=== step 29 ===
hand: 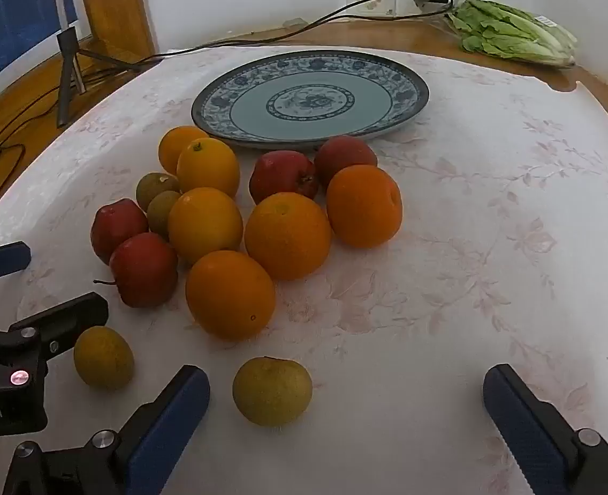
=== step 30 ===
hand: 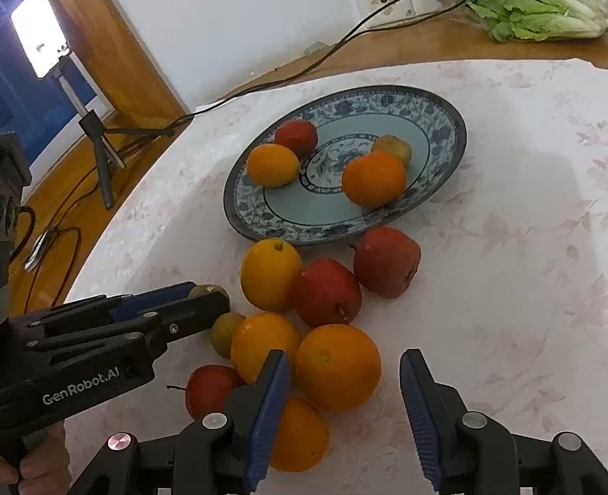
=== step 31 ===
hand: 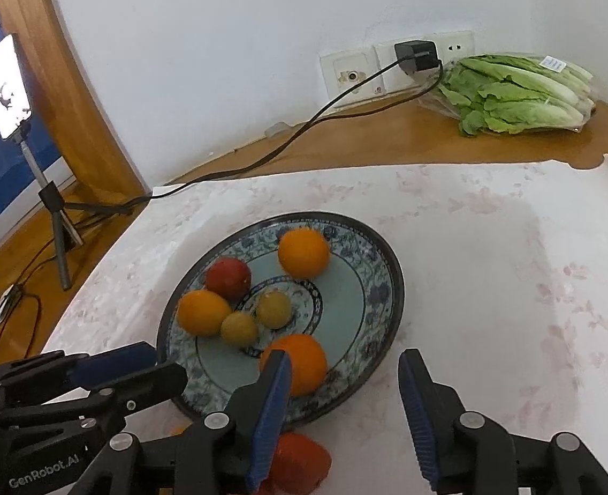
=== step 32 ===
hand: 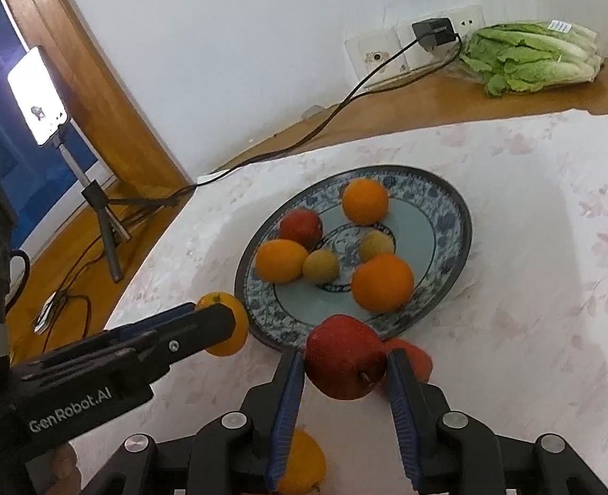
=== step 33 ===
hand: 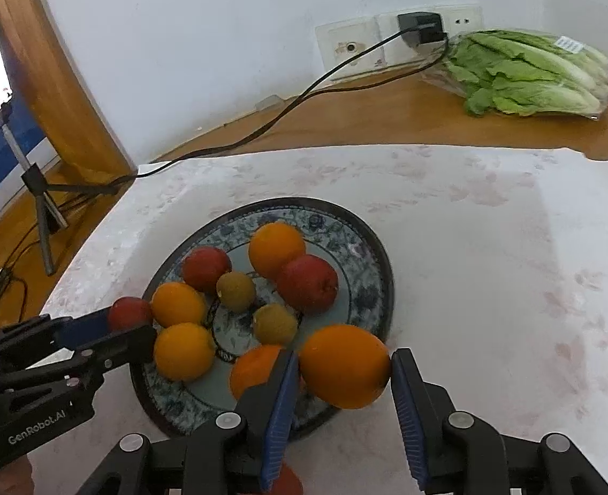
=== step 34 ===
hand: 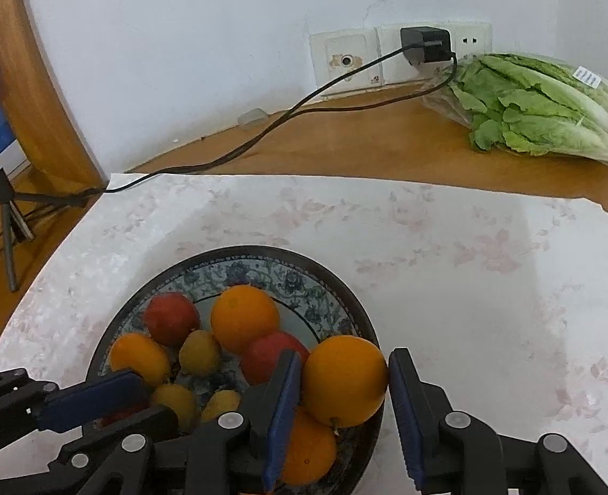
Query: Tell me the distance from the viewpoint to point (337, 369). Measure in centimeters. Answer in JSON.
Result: {"result_cm": 10.8}
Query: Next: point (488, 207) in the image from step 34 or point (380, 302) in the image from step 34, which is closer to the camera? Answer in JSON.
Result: {"result": "point (380, 302) in the image from step 34"}
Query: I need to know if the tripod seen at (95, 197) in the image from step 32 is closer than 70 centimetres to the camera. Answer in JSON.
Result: {"result": true}
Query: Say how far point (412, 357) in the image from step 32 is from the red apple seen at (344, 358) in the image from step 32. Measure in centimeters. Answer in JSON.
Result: {"result_cm": 4.9}
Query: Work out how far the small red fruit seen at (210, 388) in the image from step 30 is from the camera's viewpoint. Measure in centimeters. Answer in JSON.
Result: {"result_cm": 13.6}
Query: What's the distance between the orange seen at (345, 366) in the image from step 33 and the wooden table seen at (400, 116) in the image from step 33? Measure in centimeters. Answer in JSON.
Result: {"result_cm": 30.3}
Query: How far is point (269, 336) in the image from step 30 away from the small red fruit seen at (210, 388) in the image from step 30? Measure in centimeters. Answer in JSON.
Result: {"result_cm": 3.8}
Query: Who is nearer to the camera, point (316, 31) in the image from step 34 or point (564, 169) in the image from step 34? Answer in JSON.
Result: {"result": "point (564, 169) in the image from step 34"}
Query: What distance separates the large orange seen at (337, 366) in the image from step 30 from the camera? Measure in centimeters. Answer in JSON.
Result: {"result_cm": 11.6}
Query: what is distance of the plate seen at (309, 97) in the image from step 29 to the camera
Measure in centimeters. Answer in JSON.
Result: {"result_cm": 24.3}
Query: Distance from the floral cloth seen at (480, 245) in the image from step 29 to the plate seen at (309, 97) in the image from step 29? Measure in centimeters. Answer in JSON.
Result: {"result_cm": 17.5}
